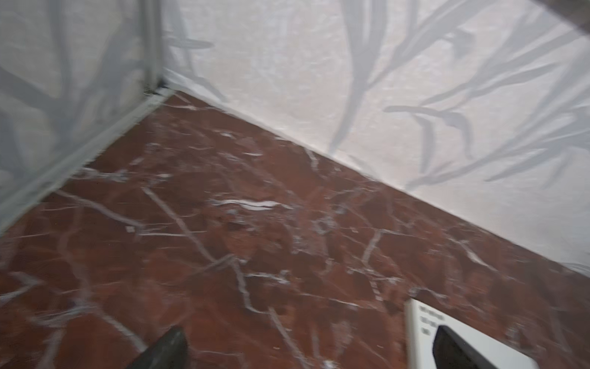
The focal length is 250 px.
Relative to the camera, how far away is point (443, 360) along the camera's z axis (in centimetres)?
8.1

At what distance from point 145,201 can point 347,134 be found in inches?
15.27

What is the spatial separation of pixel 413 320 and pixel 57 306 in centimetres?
41.7

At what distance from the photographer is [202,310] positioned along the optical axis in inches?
10.91

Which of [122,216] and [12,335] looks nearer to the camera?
[12,335]

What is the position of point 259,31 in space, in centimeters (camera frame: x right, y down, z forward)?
(-6.1, -25.1, 46.2)

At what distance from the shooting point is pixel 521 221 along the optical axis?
1.877ft

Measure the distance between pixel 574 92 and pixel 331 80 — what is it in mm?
414

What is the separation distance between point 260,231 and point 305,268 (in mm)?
83

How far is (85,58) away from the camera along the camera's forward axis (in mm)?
401

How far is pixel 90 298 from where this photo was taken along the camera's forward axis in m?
0.254

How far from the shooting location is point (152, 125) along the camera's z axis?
43.4cm

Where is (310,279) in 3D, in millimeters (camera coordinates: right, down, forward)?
(23, 125, 342)

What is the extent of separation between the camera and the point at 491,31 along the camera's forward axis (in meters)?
0.386

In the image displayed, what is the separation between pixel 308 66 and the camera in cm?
47.8

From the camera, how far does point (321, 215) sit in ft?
1.402

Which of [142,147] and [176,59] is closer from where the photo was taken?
[142,147]

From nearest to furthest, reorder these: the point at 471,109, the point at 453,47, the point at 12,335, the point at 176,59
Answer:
1. the point at 12,335
2. the point at 453,47
3. the point at 471,109
4. the point at 176,59

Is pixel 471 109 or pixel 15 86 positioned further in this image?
pixel 471 109

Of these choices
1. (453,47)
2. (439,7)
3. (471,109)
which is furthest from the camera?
(471,109)

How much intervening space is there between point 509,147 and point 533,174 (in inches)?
3.60

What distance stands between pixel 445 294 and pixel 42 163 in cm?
65.6

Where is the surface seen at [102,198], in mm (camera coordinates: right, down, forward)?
(-238, 17, 326)
